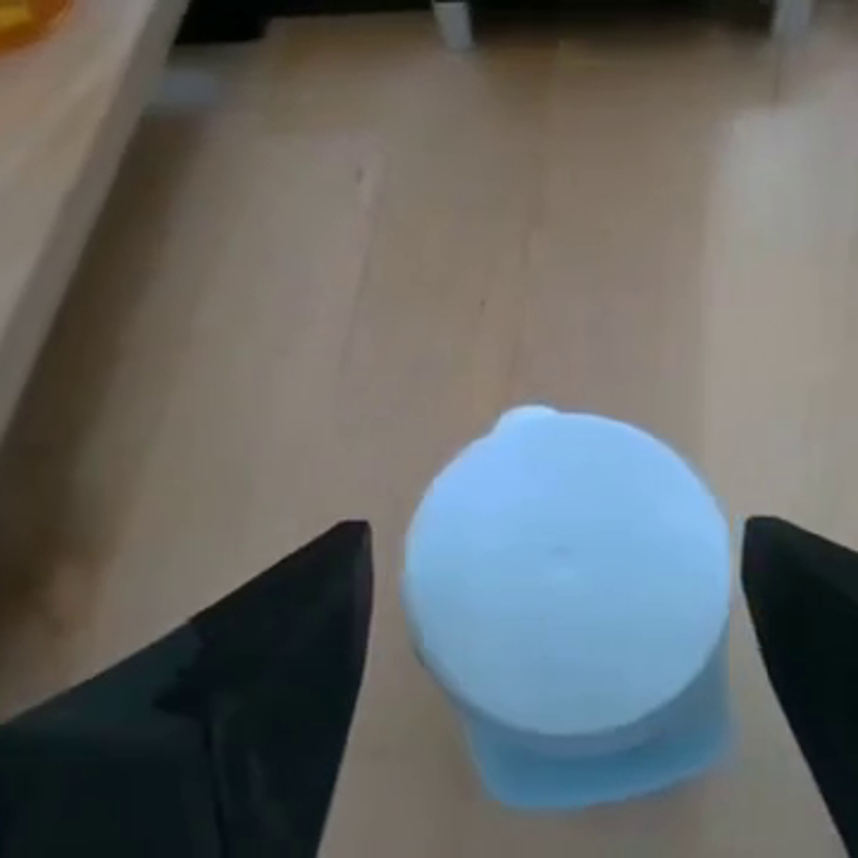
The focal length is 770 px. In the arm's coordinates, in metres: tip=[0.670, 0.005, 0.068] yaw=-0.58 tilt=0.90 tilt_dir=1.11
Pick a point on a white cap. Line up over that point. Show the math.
White cap: pixel (566, 599)
Spot straight below the gripper: (573, 551)
Gap right in the picture ≈ 0.000 m
Gap up in the picture ≈ -0.014 m
Picture right, in the arm's axes = (cos(yaw), sin(yaw)) = (cos(-0.58), sin(-0.58)) = (0.836, -0.548)
Picture up, in the arm's axes = (-sin(yaw), cos(yaw)) = (0.548, 0.836)
Move = gap right × picture right + gap up × picture up = 0.000 × (0.836, -0.548) + (-0.014) × (0.548, 0.836) = (-0.008, -0.012) m
New position = tip + move = (0.670, 0.005) + (-0.008, -0.012) = (0.662, -0.007) m
Length of the move = √((-0.008)² + (-0.012)²) = 0.014 m
Lined up to begin with (within 0.02 m)? 0.014 < 0.02, so yes
